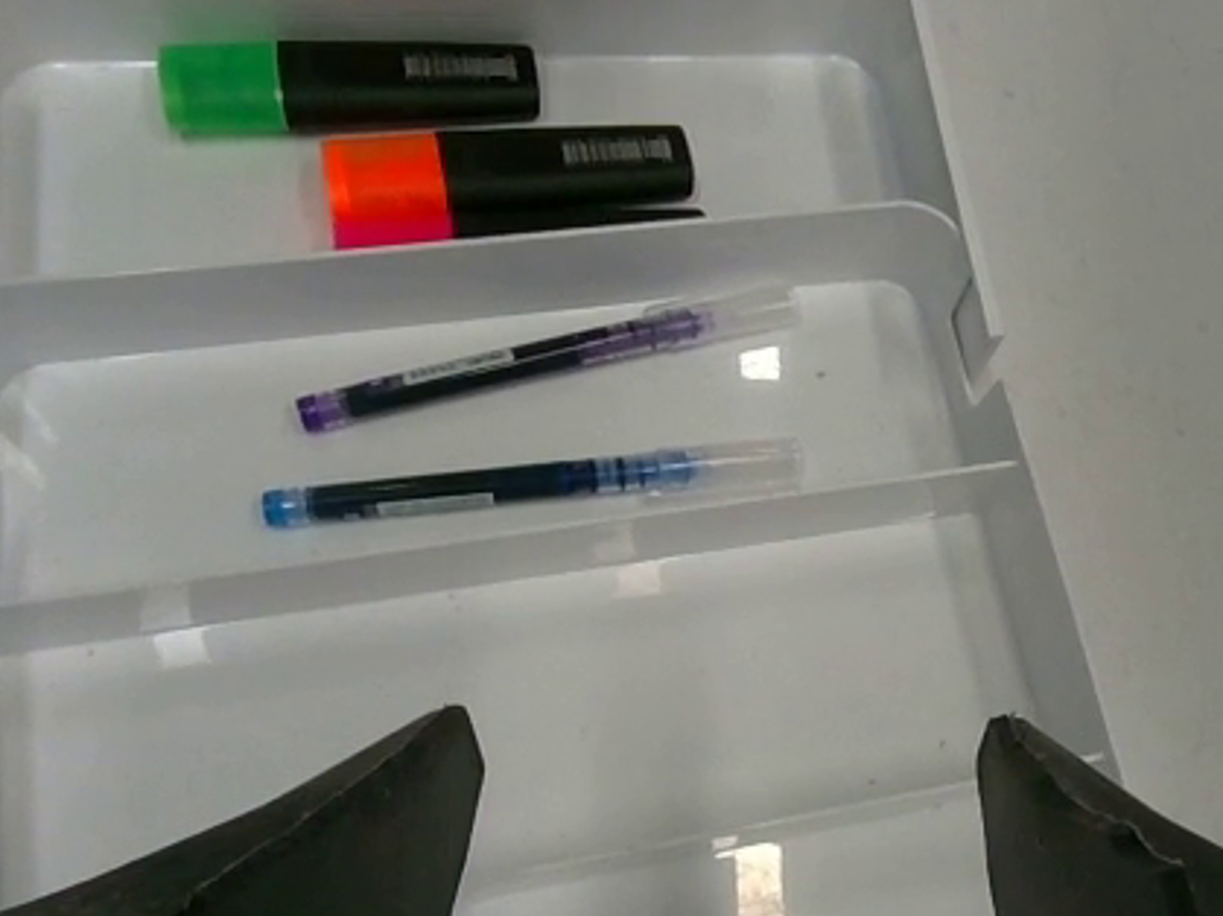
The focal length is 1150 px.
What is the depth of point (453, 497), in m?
0.299
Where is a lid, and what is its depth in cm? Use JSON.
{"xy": [220, 88], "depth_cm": 31.9}
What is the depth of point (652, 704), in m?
0.298
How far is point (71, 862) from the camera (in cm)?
26.4
